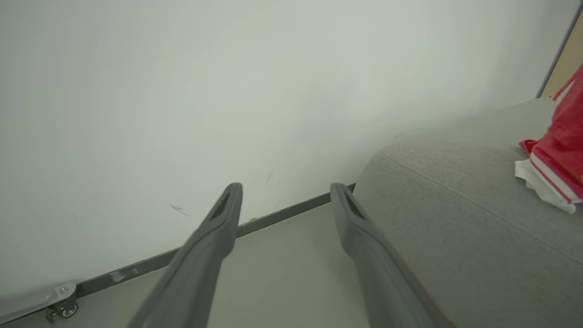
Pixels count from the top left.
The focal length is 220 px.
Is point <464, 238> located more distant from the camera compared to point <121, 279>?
no
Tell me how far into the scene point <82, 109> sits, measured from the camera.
~41.7 cm
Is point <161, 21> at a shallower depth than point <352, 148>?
yes
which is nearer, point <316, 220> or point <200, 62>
point <200, 62>
